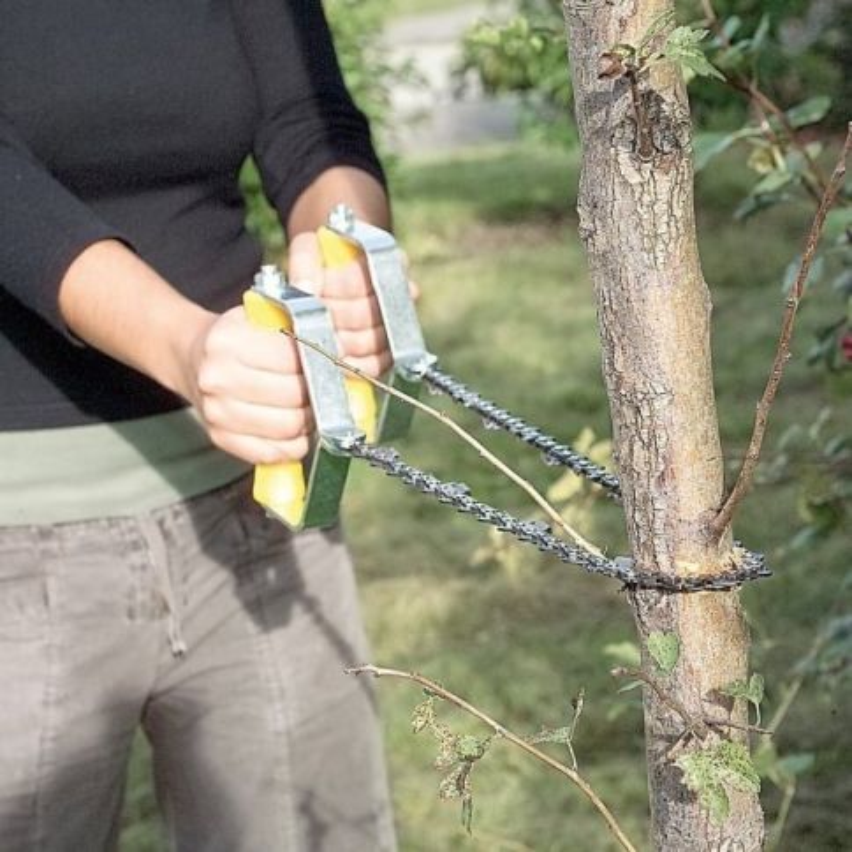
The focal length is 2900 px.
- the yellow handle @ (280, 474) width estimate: 2.5 cm
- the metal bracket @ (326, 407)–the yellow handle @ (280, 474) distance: 9.0 cm
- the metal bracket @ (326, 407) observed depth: 156.5 cm
